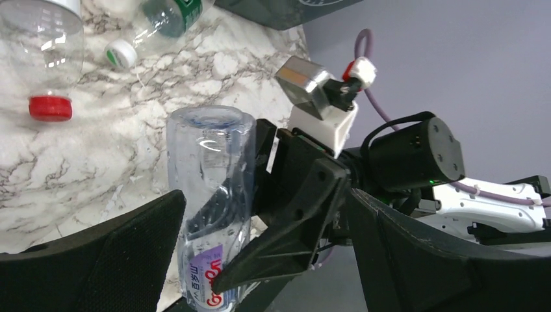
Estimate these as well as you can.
Query: As seen in the picture, which way should the gripper move horizontally to make room between itself and the bottle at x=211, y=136?
Result: Right
Query: So in this frame, is the gripper off to the right or the left of the red cap at x=51, y=110?
Result: Right
Query: depth check: moving the bottle to the red cap at x=51, y=110, does it go closer to the camera or farther from it?
Result: Farther
